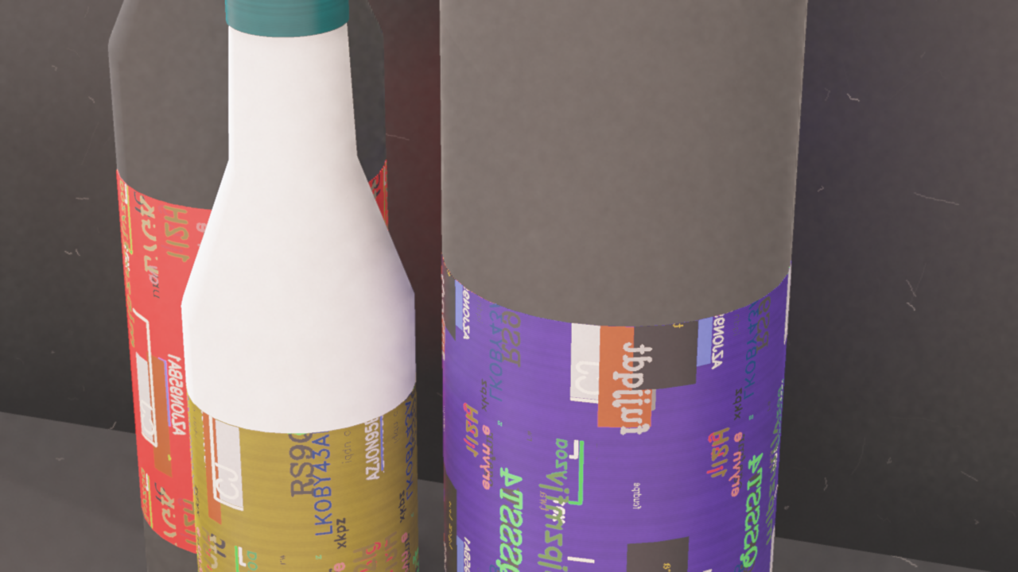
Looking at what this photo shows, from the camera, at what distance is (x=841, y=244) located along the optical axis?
685 mm

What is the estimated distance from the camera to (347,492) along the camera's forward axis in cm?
56.8

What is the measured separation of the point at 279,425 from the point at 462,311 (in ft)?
0.182

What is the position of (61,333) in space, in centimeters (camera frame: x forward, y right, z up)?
(78.8, -15.9, -1.7)

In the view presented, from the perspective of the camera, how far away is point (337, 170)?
549mm

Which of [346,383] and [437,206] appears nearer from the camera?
[346,383]

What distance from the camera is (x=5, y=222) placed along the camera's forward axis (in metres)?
0.777

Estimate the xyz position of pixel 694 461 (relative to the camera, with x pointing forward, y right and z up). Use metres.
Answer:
(0.542, 0.045, -0.043)

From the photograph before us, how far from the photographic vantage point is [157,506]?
0.652 metres

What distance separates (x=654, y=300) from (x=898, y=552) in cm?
23.7

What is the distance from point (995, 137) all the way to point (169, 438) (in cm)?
25.7

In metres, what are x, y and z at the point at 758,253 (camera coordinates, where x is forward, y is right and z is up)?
(0.530, 0.059, 0.008)

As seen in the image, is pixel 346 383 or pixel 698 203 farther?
pixel 346 383

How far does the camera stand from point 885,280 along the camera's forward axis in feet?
2.248

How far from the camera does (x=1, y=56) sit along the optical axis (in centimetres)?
74.9

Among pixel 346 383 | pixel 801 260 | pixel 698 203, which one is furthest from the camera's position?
pixel 801 260

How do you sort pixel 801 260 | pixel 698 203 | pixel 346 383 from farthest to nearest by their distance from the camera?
pixel 801 260, pixel 346 383, pixel 698 203

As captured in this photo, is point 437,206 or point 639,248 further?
point 437,206

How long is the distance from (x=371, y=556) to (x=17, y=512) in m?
0.210

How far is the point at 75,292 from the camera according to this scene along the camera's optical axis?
0.779 metres

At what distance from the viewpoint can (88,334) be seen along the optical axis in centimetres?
78.5

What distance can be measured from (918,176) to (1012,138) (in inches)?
1.20

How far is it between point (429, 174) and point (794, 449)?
14.8 cm
